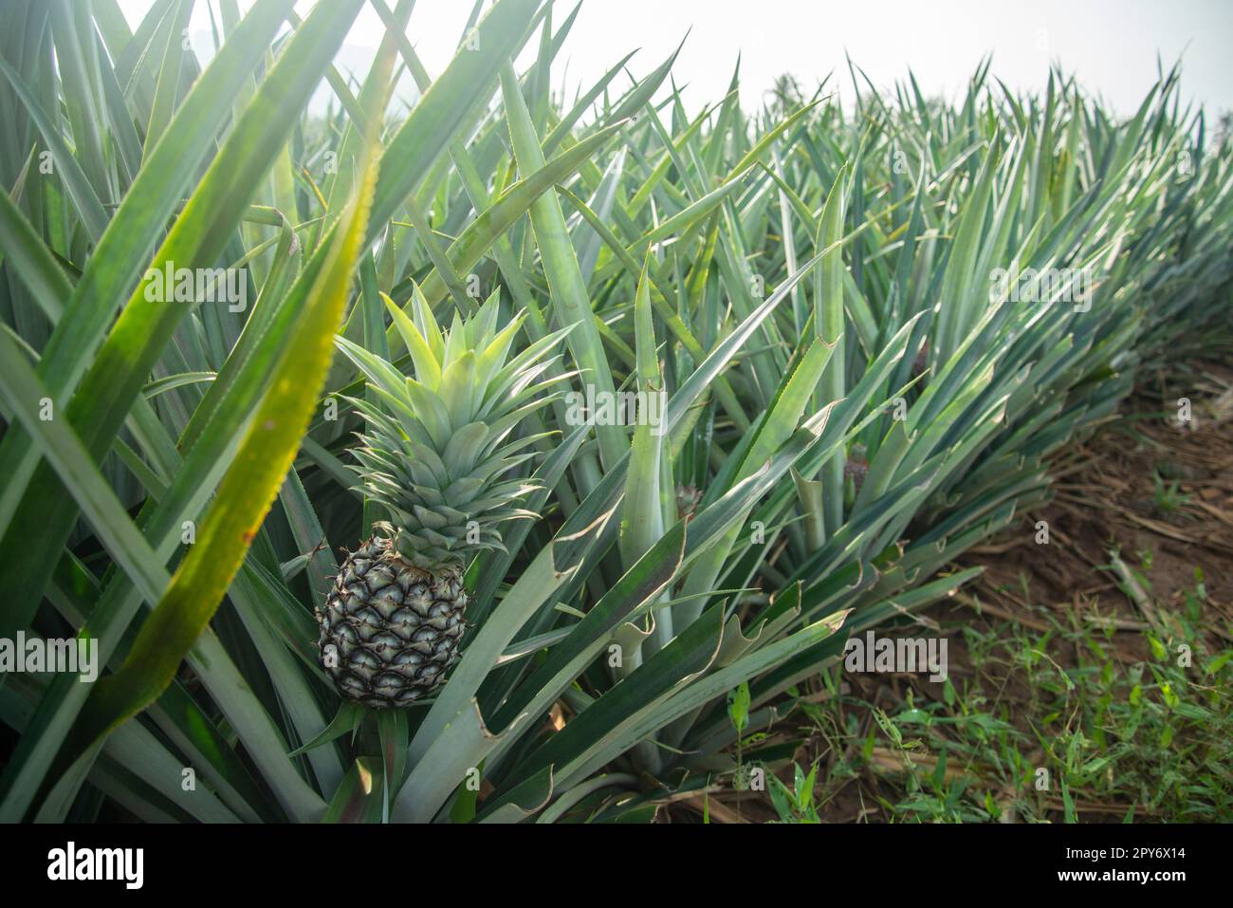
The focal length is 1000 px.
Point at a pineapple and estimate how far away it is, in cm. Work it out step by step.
Pixel: (431, 498)
Edge pixels: (371, 706), (489, 299)
Size in the image = sqrt((489 - 371)^2 + (706 - 299)^2) = 424 px
True size ≈ 33.0 cm
Depth = focal length * true size / size in the image = 1000 * 33.0 / 424 = 77.8 cm
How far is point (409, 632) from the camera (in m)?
0.773
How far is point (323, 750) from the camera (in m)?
0.800
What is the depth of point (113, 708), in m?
0.654
